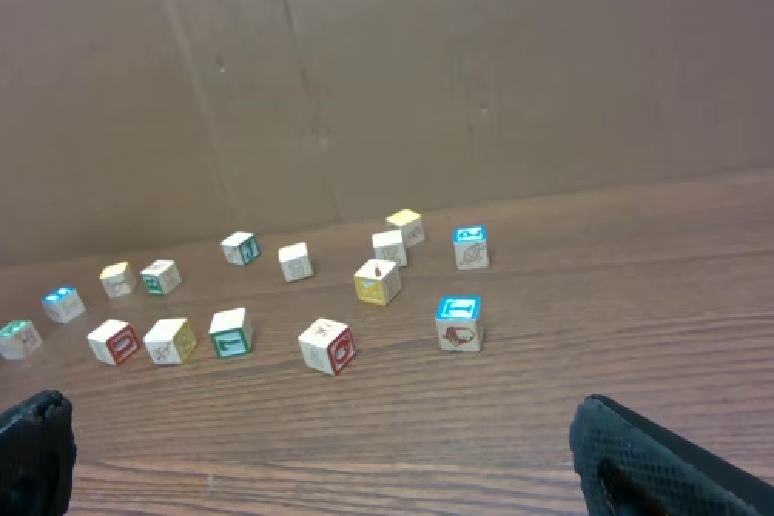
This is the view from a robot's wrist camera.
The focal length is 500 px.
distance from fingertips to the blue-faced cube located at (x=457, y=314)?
Approximately 296 millimeters
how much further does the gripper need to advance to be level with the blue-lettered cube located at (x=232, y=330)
Approximately 289 millimeters
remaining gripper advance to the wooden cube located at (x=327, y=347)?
Approximately 240 millimeters
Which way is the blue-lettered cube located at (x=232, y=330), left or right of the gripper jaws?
Left
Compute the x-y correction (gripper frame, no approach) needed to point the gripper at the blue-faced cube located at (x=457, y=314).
90 millimeters to the right; 138 millimeters down
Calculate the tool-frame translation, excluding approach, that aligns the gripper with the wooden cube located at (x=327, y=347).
7 millimeters to the left; 163 millimeters down
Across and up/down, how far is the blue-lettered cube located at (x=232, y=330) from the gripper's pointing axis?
91 millimeters to the left; 183 millimeters down
